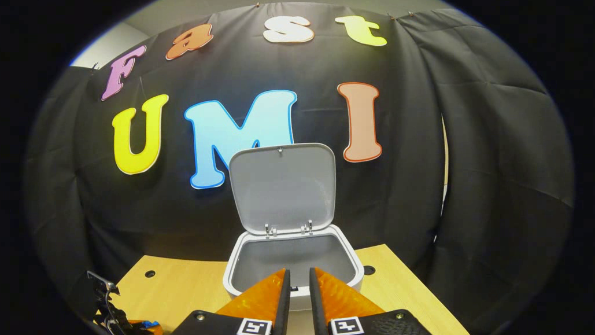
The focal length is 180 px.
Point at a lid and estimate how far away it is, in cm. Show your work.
Pixel: (282, 175)
Edges: (233, 194), (335, 184)
Size in pixels = √((335 − 233)² + (194 − 184)²) = 102 px
Actual size ≈ 19.2 cm
Distance = focal length × actual size / size in pixels = 180 × 19.2 / 102 = 33.9 cm
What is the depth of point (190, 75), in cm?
41.8
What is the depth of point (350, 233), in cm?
64.8
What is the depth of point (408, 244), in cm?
64.6
